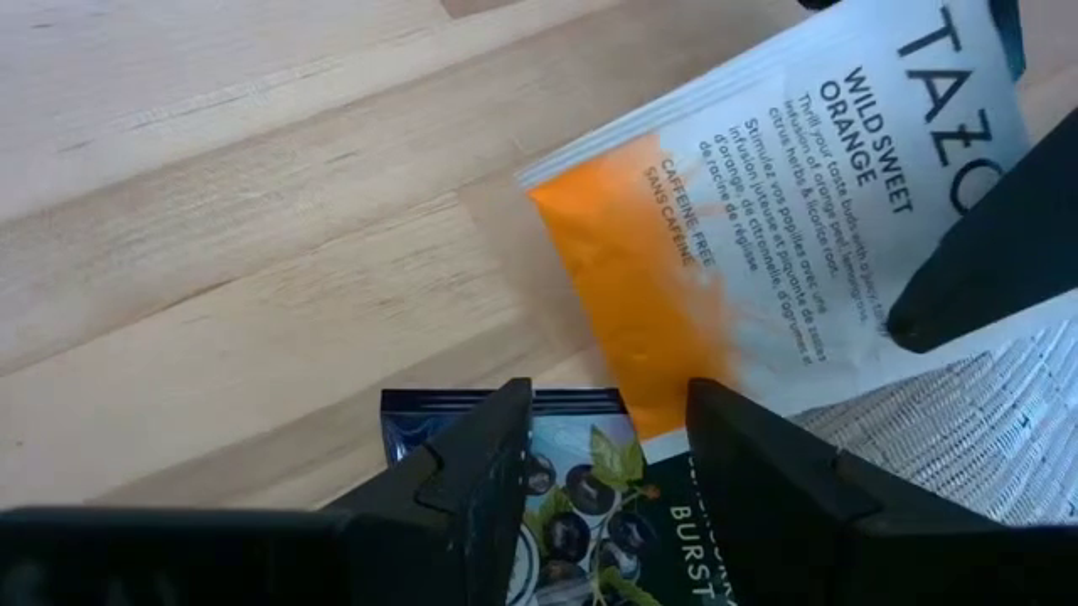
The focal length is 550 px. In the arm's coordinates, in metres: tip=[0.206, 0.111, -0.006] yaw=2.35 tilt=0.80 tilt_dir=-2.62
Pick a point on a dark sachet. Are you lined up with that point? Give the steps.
Dark sachet: at (581, 507)
Spot straight below the gripper: (584, 410)
Gap right in the image ≈ -0.001 m
Gap up in the image ≈ -0.019 m
Image right, in the arm's axes = (cos(yaw), sin(yaw)) = (cos(2.35), sin(2.35)) = (-0.703, 0.711)
Image up, in the arm's axes = (-sin(yaw), cos(yaw)) = (-0.711, -0.703)
Move = gap right × image right + gap up × image up = -0.001 × (-0.703, 0.711) + (-0.019) × (-0.711, -0.703) = (0.014, 0.013) m
Goal = tip + move = (0.206, 0.111) + (0.014, 0.013) = (0.220, 0.124) m
Distance to move = √(0.014² + 0.013²) = 0.019 m
Lined up (within 0.02 m)? 0.019 < 0.02, so yes
